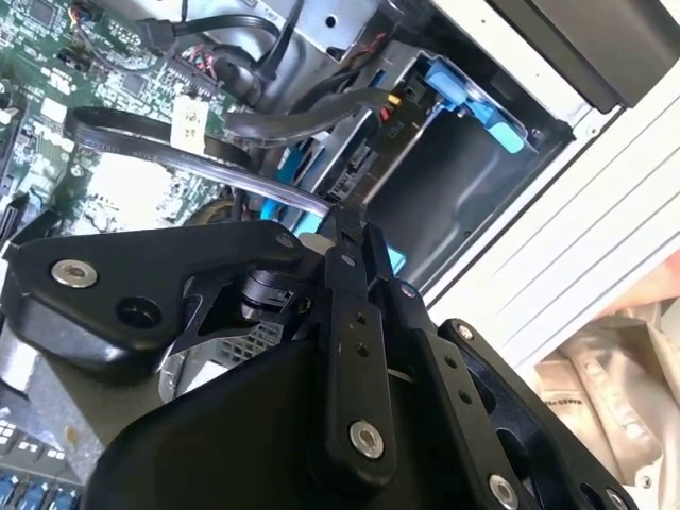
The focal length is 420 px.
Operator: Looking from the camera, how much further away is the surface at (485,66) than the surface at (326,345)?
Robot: 7.6 cm
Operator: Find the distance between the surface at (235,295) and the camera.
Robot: 10.4 cm
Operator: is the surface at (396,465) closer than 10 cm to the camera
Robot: yes
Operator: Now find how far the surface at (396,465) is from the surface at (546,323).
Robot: 43.0 cm
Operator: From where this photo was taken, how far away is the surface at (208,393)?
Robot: 6.7 cm
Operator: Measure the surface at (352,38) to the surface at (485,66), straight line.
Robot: 7.1 cm
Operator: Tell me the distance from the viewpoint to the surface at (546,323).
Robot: 44.3 cm
